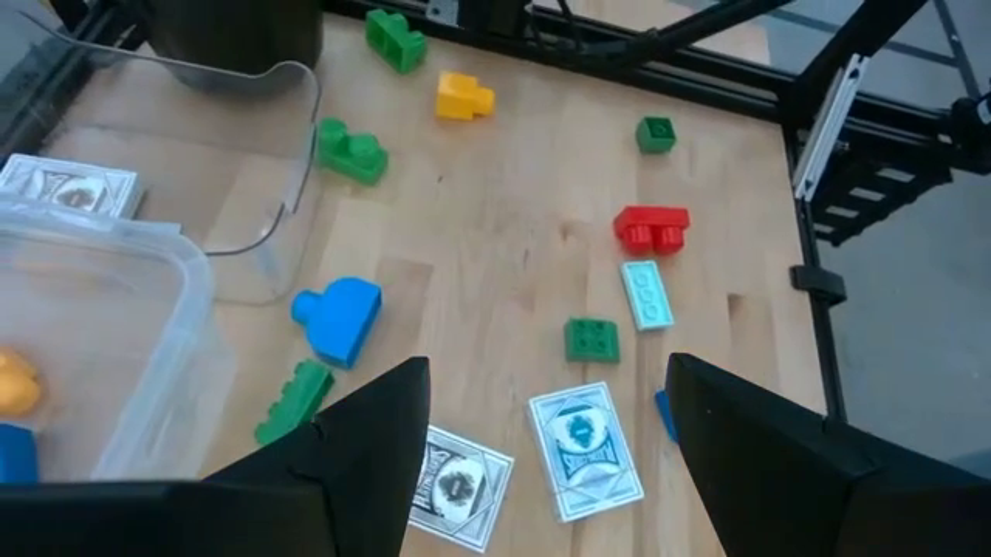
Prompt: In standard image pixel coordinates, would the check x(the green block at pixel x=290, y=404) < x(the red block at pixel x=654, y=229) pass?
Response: yes

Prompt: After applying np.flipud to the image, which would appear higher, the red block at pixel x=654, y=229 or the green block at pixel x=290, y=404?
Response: the green block

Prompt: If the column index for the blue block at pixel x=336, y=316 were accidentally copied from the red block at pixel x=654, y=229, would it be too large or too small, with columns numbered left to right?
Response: too large

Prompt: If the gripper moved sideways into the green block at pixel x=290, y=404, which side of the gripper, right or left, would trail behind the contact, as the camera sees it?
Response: right

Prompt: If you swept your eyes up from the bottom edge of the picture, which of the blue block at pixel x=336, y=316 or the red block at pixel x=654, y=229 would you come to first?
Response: the blue block

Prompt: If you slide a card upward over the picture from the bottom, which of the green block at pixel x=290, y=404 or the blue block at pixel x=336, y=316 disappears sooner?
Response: the green block

